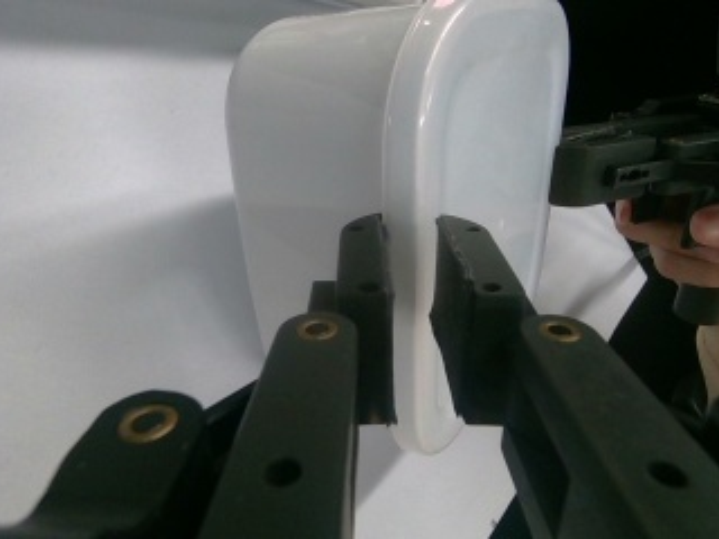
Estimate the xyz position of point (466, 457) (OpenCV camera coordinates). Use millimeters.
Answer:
(50, 88, 226)

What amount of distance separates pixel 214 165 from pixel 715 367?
27.7 cm

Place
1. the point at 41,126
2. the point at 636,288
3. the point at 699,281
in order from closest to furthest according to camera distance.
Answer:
the point at 41,126 < the point at 699,281 < the point at 636,288

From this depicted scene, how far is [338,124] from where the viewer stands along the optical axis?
122mm

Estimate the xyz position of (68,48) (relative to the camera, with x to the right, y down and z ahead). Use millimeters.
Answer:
(-102, -78, 172)

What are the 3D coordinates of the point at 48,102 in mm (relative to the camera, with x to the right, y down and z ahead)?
(-101, -54, 160)

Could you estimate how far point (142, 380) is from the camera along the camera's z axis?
14.5cm

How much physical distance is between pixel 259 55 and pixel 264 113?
0.018 m

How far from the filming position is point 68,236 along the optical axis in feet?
0.486

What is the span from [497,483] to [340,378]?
0.205m

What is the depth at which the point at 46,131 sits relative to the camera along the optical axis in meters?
0.156

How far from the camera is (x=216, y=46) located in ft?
0.723

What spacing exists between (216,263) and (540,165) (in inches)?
4.98

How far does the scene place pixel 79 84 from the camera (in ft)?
0.558

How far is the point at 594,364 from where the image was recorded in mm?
65

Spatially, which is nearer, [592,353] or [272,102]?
[592,353]

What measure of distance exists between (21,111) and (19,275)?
5.5cm

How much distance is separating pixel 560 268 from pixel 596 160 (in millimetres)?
226

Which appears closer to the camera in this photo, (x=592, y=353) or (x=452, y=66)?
(x=592, y=353)

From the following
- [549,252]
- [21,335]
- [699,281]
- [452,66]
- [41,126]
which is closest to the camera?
[452,66]

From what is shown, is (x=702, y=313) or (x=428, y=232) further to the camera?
(x=702, y=313)

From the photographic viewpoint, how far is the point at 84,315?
0.466ft

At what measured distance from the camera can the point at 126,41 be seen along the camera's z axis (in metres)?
0.190
